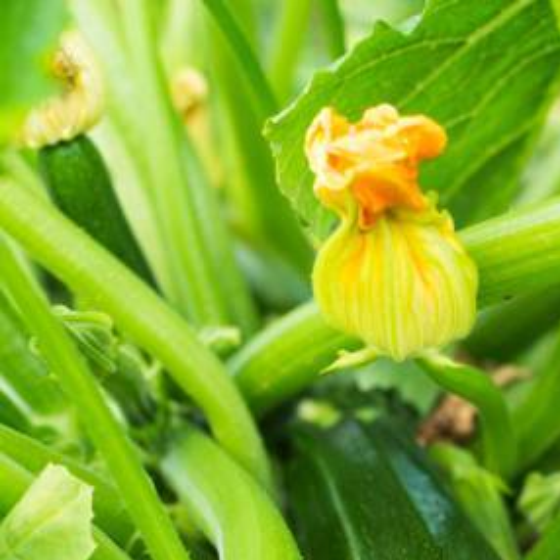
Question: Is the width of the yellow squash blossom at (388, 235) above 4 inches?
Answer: No

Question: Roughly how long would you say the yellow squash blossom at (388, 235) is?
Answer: I'd put the yellow squash blossom at (388, 235) at 2.5 inches.

